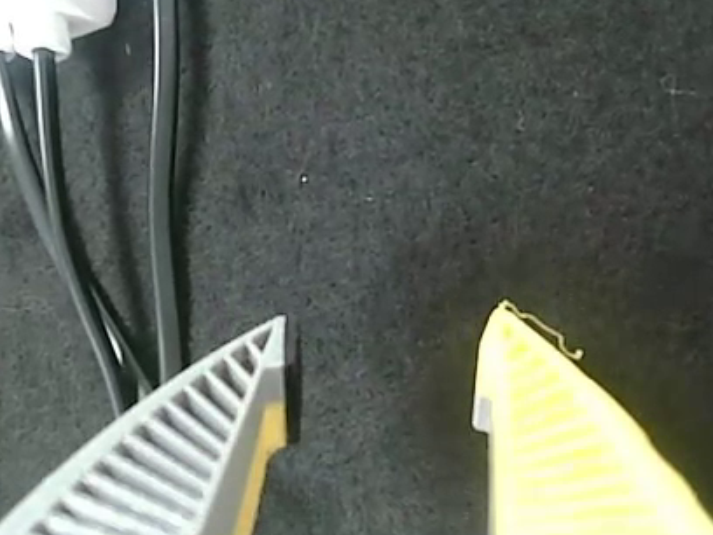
Need to know if the surface at column 96, row 359 is further from the camera than the surface at column 512, row 97. Reply YES or NO. YES.
What's the z-distance of the surface at column 247, row 348 from the camera? (in mm) Reply in plain English. Relative to the camera, the surface at column 247, row 348 sits at a depth of 120mm.
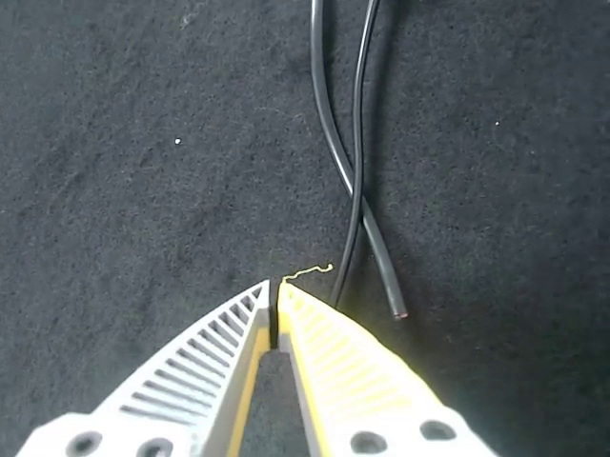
Need to know if the surface at column 51, row 30 is further from the camera than the surface at column 346, row 72. Reply YES or NO. YES.
What's the z-distance of the surface at column 219, row 149 from the camera? (in mm) Reply in plain English. Relative to the camera, the surface at column 219, row 149 sits at a depth of 171mm.
